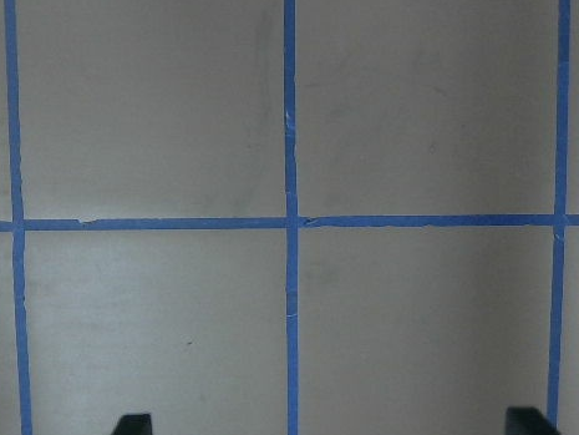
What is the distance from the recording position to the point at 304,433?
53.0cm

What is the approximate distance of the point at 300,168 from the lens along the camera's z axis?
0.508 metres

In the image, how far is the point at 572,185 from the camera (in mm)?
508

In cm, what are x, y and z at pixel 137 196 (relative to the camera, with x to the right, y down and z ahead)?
(-13.5, -1.9, 51.0)

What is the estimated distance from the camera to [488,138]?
19.87 inches

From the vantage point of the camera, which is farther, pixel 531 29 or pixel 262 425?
pixel 262 425

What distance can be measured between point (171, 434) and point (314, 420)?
0.434ft

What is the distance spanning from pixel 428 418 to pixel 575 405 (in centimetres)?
13.5

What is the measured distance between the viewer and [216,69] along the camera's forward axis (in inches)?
19.67

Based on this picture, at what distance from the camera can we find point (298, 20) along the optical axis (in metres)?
0.496

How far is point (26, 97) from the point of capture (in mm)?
502

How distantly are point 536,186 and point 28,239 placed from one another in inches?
17.88

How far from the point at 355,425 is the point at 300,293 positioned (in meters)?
0.133

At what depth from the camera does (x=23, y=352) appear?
0.524 metres

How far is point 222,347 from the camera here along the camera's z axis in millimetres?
523

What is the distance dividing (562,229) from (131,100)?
397 millimetres

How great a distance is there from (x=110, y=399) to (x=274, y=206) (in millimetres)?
233

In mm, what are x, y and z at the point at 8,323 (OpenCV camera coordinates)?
(-255, 96, 521)

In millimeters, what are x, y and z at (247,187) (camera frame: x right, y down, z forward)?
(-38, -27, 509)
